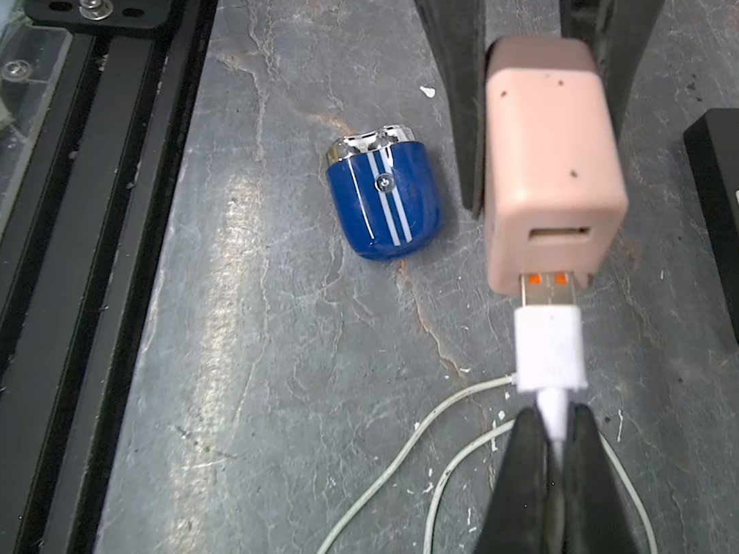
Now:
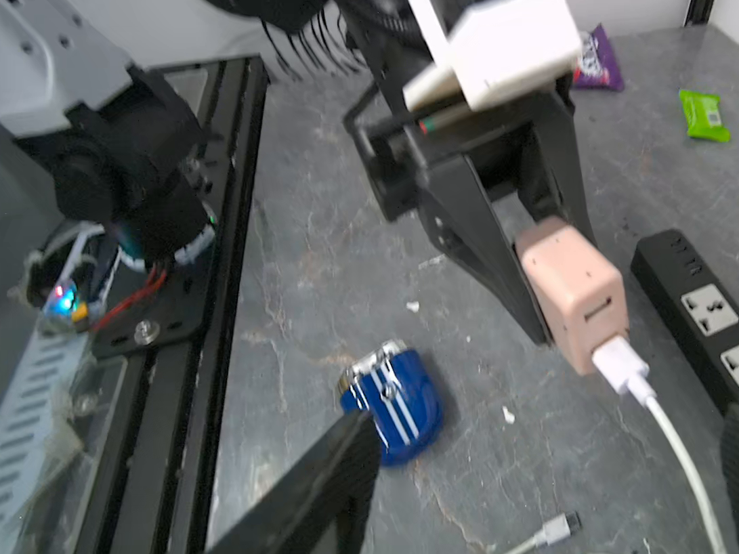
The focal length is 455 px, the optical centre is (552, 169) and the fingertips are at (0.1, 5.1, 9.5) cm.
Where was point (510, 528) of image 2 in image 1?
[488, 359]
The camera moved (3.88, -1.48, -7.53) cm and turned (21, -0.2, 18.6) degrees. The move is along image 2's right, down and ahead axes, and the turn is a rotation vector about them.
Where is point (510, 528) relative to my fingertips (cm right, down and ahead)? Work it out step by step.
Match in image 1: (488, 359)
Lens distortion: small, but non-square pixels can throw off triangulation
Depth by eye ≈ 28.2 cm
Right of the camera ≈ -2.6 cm
Down from the camera ≈ 20.8 cm
Offset = (right, down, depth) - fingertips = (-2.6, 20.8, 28.2) - (0.1, 5.1, 9.5) = (-2.7, 15.7, 18.7) cm
Would closing now pinch that exact spot? no
